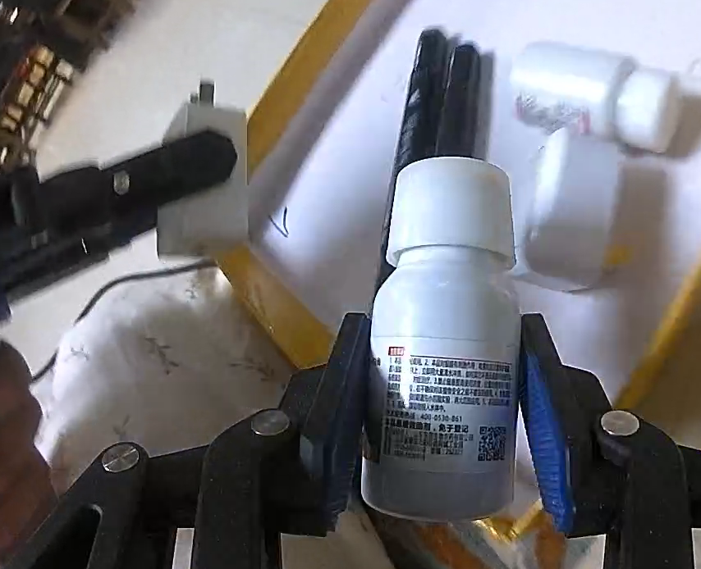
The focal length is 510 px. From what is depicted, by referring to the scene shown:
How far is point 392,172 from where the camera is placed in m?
0.239

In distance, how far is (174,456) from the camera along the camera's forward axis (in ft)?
0.279

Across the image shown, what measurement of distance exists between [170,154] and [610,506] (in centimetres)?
14.6

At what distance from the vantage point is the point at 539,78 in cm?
16.0

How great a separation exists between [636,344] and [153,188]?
16.4cm

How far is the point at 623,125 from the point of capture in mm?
143

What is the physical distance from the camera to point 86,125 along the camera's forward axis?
242.8 centimetres

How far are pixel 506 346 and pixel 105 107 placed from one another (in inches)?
105.40

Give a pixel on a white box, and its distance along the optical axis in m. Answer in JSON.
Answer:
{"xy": [571, 208], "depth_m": 0.137}

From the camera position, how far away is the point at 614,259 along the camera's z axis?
163 mm

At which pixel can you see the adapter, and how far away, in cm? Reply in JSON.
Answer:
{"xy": [208, 216], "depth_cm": 16.3}

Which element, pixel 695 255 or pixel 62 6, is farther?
pixel 62 6

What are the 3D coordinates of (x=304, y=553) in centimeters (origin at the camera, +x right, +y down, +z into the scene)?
(-2.0, 9.7, 16.5)

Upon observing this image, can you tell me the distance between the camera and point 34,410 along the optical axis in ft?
0.531

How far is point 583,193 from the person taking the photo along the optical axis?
13.7 cm

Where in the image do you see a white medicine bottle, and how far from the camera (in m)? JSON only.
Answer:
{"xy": [442, 353], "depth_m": 0.098}

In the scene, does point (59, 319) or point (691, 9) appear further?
point (59, 319)

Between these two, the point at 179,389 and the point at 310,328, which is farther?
the point at 310,328

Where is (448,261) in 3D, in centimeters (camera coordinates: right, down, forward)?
(2.1, -0.5, 10.7)

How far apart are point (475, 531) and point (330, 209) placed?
169 millimetres
